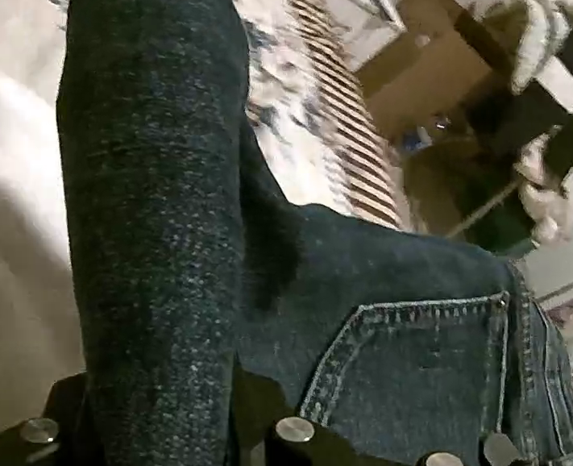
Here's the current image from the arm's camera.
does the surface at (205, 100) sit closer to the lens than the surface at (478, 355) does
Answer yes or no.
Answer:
yes
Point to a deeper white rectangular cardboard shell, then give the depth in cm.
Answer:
I can't answer that: there isn't a deeper white rectangular cardboard shell in the photo.
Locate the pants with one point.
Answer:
(158, 182)
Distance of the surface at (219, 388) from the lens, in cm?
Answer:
8.2 centimeters
